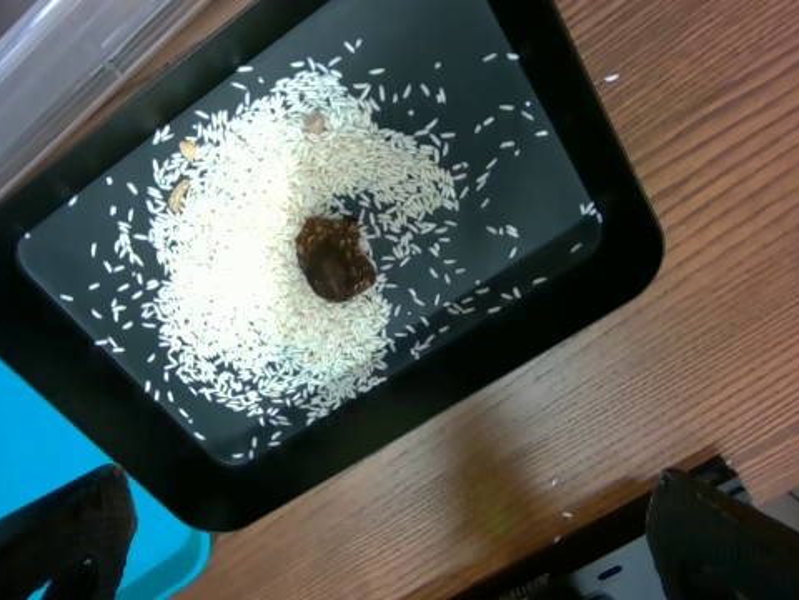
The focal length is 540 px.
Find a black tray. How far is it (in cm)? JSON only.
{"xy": [598, 257], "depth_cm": 27.8}
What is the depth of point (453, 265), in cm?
27.6
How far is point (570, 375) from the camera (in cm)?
31.0
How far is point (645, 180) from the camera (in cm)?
26.9
